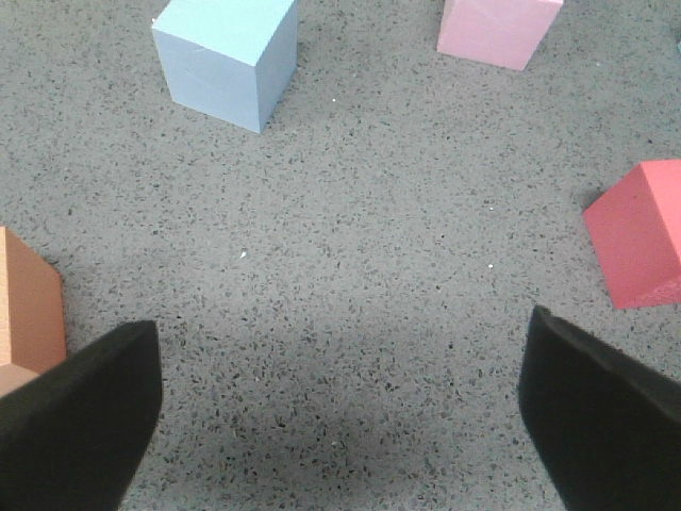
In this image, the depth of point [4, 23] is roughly 0.344 m.
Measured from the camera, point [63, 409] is 0.070 m away.
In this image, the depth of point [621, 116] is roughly 0.360 m.
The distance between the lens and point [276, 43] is 0.293 m.
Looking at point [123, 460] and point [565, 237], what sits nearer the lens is point [123, 460].
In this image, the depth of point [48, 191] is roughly 0.297 m.
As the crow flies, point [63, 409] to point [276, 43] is 0.258 m.
